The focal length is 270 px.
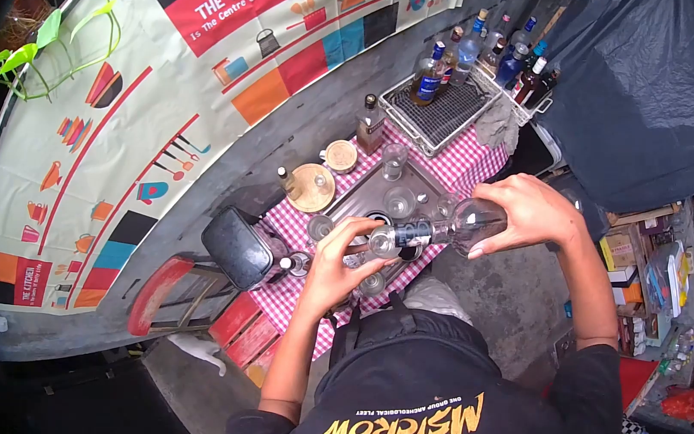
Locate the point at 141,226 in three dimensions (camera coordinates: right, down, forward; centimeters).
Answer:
(-48.7, 3.4, 48.3)

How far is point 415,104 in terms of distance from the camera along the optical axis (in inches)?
33.50

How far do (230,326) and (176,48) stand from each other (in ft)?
3.846

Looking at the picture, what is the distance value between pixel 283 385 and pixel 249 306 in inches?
31.92

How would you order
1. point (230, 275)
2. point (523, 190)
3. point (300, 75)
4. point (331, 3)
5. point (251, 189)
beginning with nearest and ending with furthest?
point (523, 190) → point (331, 3) → point (300, 75) → point (230, 275) → point (251, 189)

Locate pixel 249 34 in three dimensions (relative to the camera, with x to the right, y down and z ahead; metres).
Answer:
(-0.163, -0.282, 0.324)

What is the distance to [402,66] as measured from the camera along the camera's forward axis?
72.6 centimetres

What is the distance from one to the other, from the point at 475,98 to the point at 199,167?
3.138 ft

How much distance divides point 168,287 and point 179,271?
0.096m

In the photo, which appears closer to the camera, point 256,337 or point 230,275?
point 230,275

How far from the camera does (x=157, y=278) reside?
0.661 meters

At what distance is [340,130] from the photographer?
0.823 m

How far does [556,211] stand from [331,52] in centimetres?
51.5

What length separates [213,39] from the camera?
28.4 centimetres

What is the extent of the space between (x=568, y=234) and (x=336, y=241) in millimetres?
308

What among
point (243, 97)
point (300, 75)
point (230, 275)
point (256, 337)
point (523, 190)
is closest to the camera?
point (523, 190)

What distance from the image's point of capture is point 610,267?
966 millimetres

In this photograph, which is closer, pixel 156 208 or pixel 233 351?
pixel 156 208

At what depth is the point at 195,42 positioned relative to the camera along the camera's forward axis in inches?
10.59

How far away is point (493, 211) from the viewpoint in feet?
1.045

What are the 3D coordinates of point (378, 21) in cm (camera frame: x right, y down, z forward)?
(6.2, -43.7, 47.1)

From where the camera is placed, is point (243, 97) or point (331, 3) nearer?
point (331, 3)

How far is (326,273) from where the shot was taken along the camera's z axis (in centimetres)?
35.5
